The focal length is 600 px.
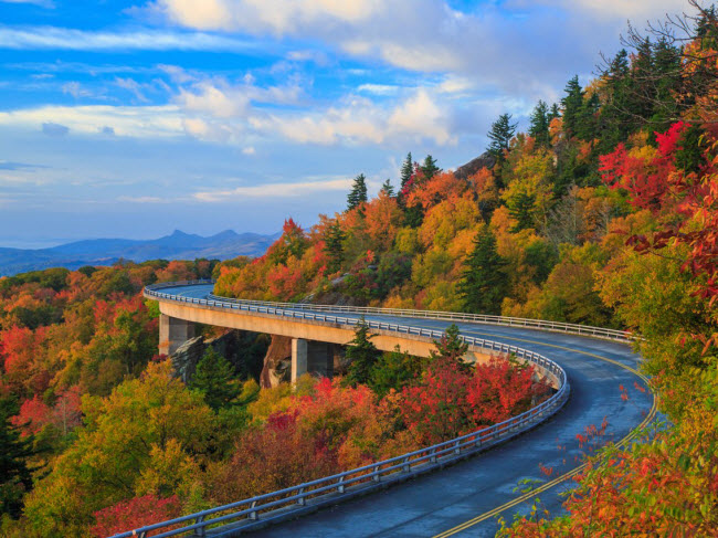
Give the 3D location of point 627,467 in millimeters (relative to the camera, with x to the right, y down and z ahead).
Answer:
(3994, 2953, 8961)

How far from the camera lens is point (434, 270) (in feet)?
257

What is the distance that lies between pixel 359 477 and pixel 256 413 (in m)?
38.3

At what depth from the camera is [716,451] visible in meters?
7.19

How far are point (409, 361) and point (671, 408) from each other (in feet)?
95.4

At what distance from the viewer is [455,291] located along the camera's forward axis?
70750 mm

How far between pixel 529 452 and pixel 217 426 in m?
17.4

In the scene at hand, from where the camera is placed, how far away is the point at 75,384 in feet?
252

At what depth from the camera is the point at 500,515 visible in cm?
1662

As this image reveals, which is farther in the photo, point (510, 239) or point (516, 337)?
point (510, 239)

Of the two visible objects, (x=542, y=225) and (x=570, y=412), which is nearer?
(x=570, y=412)

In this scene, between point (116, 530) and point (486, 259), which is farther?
point (486, 259)

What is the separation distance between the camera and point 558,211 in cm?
7362

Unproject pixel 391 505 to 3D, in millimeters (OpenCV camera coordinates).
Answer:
(948, 6874, 17547)

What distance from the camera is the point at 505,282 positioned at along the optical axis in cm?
6619

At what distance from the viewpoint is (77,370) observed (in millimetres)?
79688

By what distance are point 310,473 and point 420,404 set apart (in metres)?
9.01

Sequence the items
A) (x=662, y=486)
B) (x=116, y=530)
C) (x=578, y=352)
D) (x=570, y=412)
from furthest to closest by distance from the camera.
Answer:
(x=578, y=352) > (x=570, y=412) > (x=116, y=530) > (x=662, y=486)

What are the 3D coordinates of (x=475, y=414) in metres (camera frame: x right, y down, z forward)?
(5.72, 7.15, 29.59)

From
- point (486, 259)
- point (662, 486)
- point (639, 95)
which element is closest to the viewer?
point (662, 486)

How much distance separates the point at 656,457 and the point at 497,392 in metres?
24.5

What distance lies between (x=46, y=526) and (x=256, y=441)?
11747 millimetres

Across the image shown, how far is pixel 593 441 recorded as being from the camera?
23.8 m
